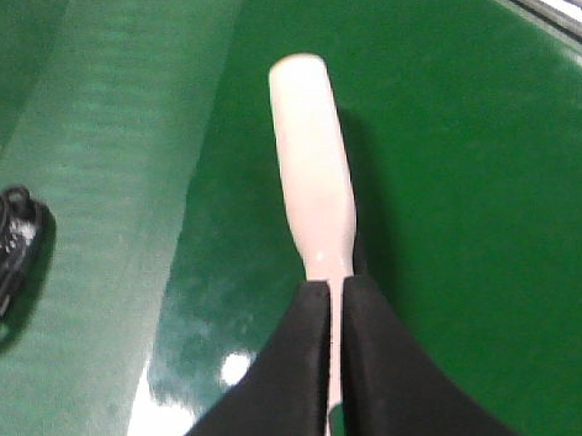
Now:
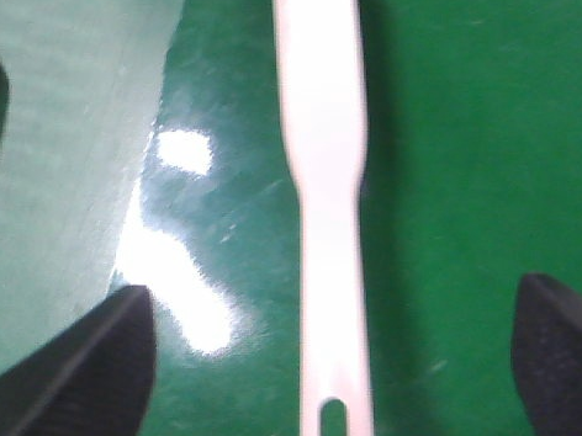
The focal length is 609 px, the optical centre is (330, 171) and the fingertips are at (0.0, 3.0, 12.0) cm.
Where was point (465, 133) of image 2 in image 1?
[447, 214]
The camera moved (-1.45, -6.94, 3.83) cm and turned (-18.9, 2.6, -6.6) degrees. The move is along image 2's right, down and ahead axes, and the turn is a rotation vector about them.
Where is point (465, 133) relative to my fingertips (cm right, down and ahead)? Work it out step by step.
In image 1: (447, 214)
Lens distortion: small
With the camera's turn undone = (447, 214) rotated by (18.9, -2.6, 6.6) degrees = (427, 22)
Parallax in y = 22 - 133 = -111 px
Pixels from centre = 22 - 171 = -149 px
Depth = (focal length · move down - pixels from centre · move ahead) / parallax = (609 · (-6.94) - (-149) · 3.83) / (-111) = (-4226.46 - (-570.67)) / (-111) = -3655.79 / (-111) = 32.9 cm
Right of the camera = (x - centre x) · depth / focal length = (465 - 330) · 32.9 / 609 = 7.3 cm
Down from the camera = (y - centre y) · depth / focal length = (133 - 171) · 32.9 / 609 = -2.1 cm
Offset = (right, down, depth) - fingertips = (7.3, -2.1, 32.9) - (0.0, 3.0, 12.0) = (7.3, -5.1, 20.9) cm
Is that point where the fingertips would close? no
